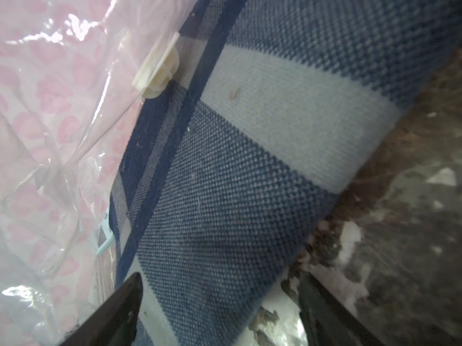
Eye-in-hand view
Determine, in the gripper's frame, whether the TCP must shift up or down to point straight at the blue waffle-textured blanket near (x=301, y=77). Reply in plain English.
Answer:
For pointing at the blue waffle-textured blanket near (x=301, y=77), the required vertical shift in gripper coordinates is up.
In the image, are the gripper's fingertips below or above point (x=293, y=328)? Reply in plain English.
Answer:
In the image, the gripper's fingertips are above point (x=293, y=328).
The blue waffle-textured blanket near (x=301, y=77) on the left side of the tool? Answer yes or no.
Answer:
No.
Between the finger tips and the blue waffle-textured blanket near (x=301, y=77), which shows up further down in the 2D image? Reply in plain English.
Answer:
The finger tips are further down in the 2D image.
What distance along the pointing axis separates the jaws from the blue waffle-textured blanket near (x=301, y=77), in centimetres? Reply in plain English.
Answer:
The axial distance from the jaws to the blue waffle-textured blanket near (x=301, y=77) is 2.6 centimetres.
